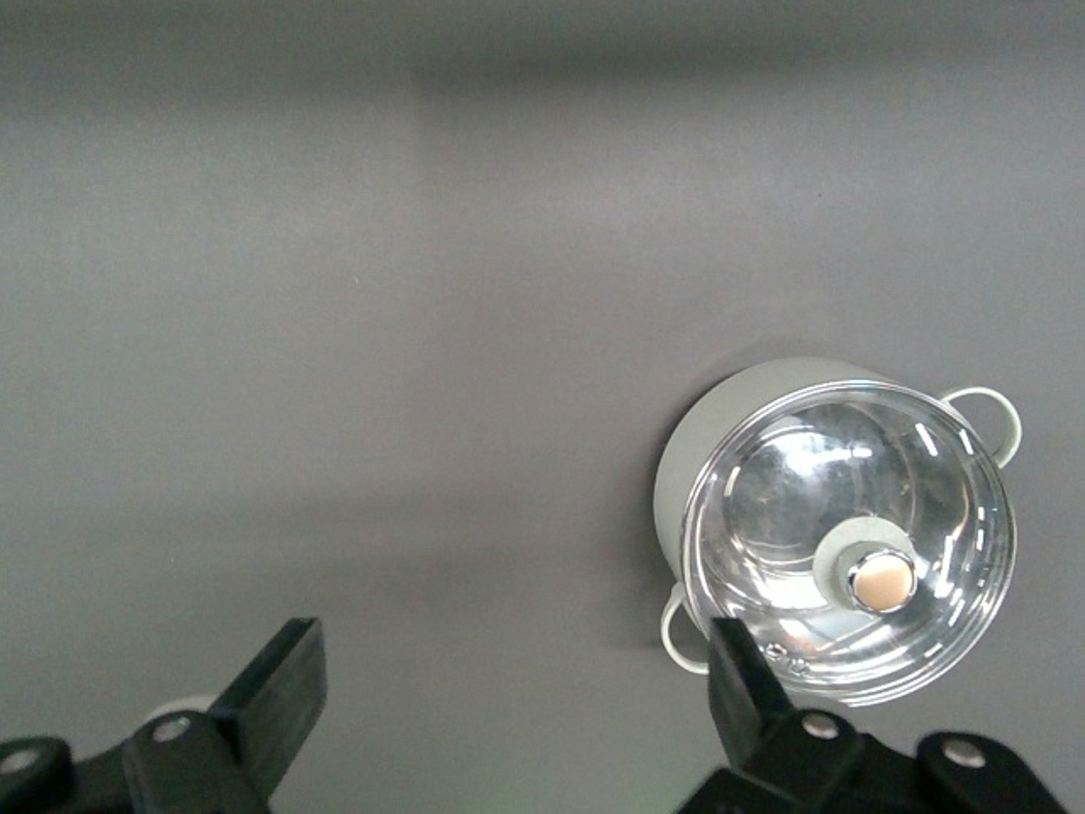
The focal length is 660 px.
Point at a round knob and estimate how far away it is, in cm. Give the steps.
Position in the image: (884, 577)
Endpoints: (850, 588), (913, 576)
Apparent span = √((913 − 850)² + (588 − 576)²) = 64 px
Physical span ≈ 4.2 cm
Distance = focal length × physical span ÷ apparent span = 660 × 4.2 ÷ 64 = 43.3 cm
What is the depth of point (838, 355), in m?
0.578
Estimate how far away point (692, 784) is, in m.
0.656
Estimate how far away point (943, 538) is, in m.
0.525
